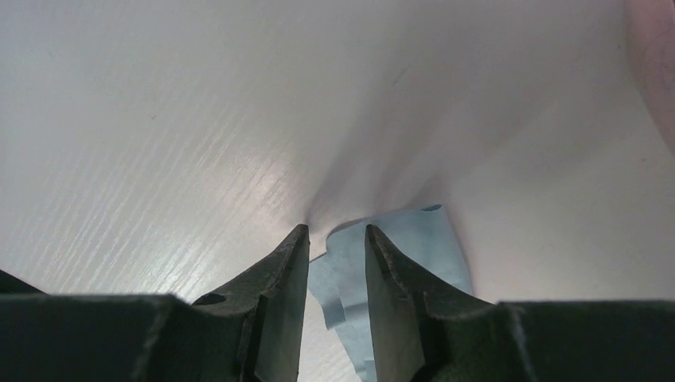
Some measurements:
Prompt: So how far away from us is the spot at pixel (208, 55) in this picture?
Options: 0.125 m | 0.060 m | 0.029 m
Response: 0.125 m

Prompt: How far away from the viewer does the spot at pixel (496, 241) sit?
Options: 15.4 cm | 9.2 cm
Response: 15.4 cm

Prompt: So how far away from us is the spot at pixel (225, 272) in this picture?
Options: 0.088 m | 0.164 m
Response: 0.164 m

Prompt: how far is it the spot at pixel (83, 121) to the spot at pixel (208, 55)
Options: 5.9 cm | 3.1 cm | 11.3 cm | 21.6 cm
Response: 5.9 cm

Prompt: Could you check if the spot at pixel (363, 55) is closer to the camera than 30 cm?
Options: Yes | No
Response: Yes

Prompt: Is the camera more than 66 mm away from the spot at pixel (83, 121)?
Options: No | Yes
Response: Yes

